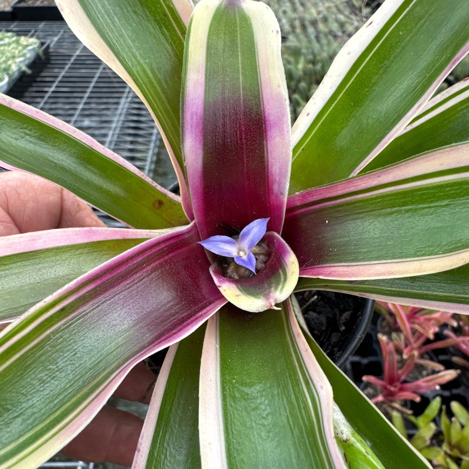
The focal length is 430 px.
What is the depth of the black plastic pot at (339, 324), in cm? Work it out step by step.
Edges: (297, 302), (375, 302)
Physical size: about 4.2 cm
Apparent size = 375 - 297 = 78 px
Depth = focal length * physical size / apparent size = 430 * 4.2 / 78 = 23.2 cm
